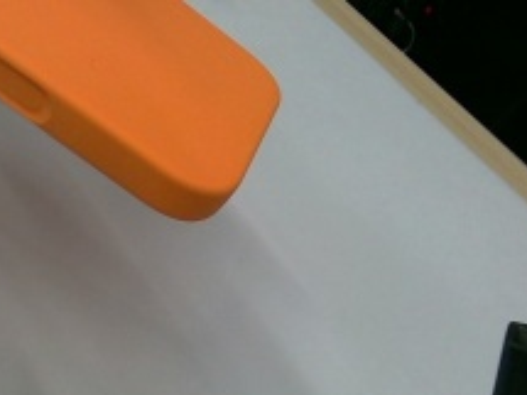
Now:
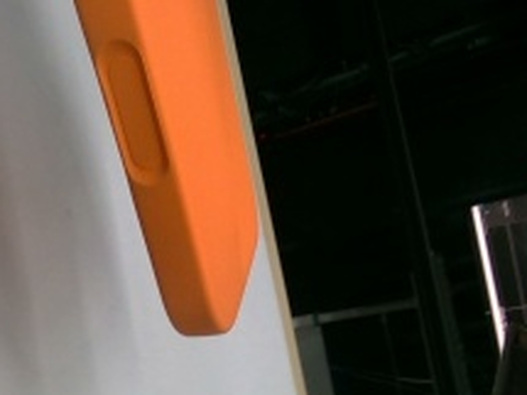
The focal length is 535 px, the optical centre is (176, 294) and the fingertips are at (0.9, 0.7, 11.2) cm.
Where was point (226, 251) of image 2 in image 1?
[193, 123]
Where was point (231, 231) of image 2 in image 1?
[202, 106]
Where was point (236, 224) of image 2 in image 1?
[210, 95]
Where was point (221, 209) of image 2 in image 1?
[171, 90]
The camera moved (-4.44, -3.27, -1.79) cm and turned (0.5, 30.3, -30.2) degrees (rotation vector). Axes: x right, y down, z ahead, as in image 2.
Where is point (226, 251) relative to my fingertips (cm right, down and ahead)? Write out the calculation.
In image 1: (193, 123)
Lens distortion: small
Without the rotation = (193, 123) rotated by (-0.5, -30.3, 30.2) degrees = (-1, 71)
Shift in x = -1 − 226 = -227 px
Pixels from centre = -1 − 176 = -177 px
Depth = (focal length × move right − pixels from centre × move ahead) / shift = (535 × (-4.44) − (-177) × (-1.79)) / (-227) = (-2375.4 − 316.83) / (-227) = -2692.23 / (-227) = 11.9 cm
Right of the camera = (x − centre x) × depth / focal length = (226 − 176) × 11.9 / 535 = 1.1 cm
Down from the camera = (y − centre y) × depth / focal length = (251 − 294) × 11.9 / 535 = -1.0 cm
From the fingertips = (right, down, depth) − fingertips = (1.1, -1.0, 11.9) − (0.9, 0.7, 11.2) = (0.2, -1.7, 0.7) cm
Between the fingers? maybe
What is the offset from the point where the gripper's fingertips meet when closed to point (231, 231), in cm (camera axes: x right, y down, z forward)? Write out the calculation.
In image 1: (202, 106)
Lens distortion: small
Without the rotation = (202, 106) rotated by (-0.5, -30.3, 30.2) degrees = (17, 62)
Shift in x = 17 − 231 = -214 px
Pixels from centre = 17 − 176 = -159 px
Depth = (focal length × move right − pixels from centre × move ahead) / shift = (535 × (-4.44) − (-159) × (-1.79)) / (-214) = (-2375.4 − 284.61) / (-214) = -2660.01 / (-214) = 12.4 cm
Right of the camera = (x − centre x) × depth / focal length = (231 − 176) × 12.4 / 535 = 1.3 cm
Down from the camera = (y − centre y) × depth / focal length = (231 − 294) × 12.4 / 535 = -1.5 cm
From the fingertips = (right, down, depth) − fingertips = (1.3, -1.5, 12.4) − (0.9, 0.7, 11.2) = (0.4, -2.2, 1.2) cm
Between the fingers? no
